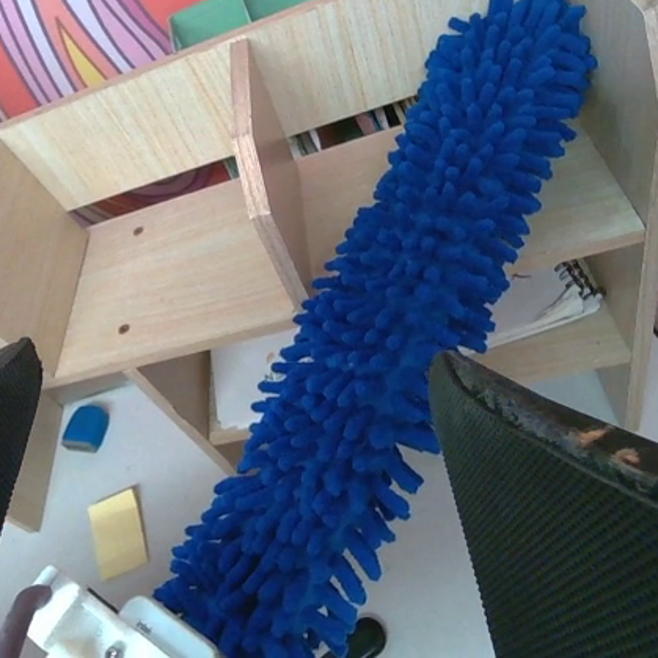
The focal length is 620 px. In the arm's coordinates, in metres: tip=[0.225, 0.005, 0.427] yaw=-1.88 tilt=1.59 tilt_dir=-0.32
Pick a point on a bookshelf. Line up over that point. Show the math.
Bookshelf: pixel (135, 292)
Where the gripper would land: (384, 565)
Gap right in the picture ~ -0.153 m
Gap up in the picture ~ 0.205 m
Picture right, in the arm's axes = (cos(yaw), sin(yaw)) = (cos(-1.88), sin(-1.88)) = (-0.304, -0.953)
Picture up, in the arm's axes = (-sin(yaw), cos(yaw)) = (0.953, -0.304)
Move = gap right * picture right + gap up * picture up = -0.153 * (-0.304, -0.953) + 0.205 * (0.953, -0.304) = (0.242, 0.083) m
New position = tip + move = (0.225, 0.005) + (0.242, 0.083) = (0.467, 0.088) m
Distance to move = sqrt(0.242**2 + 0.083**2) = 0.256 m
Lined up already (within 0.02 m)? 0.256 >= 0.02, so no
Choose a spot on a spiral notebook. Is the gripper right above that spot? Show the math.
Spiral notebook: pixel (550, 297)
Where the gripper would land: (384, 565)
Gap right in the picture ~ 0.121 m
Gap up in the picture ~ 0.199 m
Picture right, in the arm's axes = (cos(yaw), sin(yaw)) = (cos(-1.88), sin(-1.88)) = (-0.304, -0.953)
Picture up, in the arm's axes = (-sin(yaw), cos(yaw)) = (0.953, -0.304)
Move = gap right * picture right + gap up * picture up = 0.121 * (-0.304, -0.953) + 0.199 * (0.953, -0.304) = (0.153, -0.176) m
New position = tip + move = (0.225, 0.005) + (0.153, -0.176) = (0.378, -0.171) m
Distance to move = sqrt(0.153**2 + (-0.176)**2) = 0.233 m
Lined up (within 0.02 m)? 0.233 >= 0.02, so no
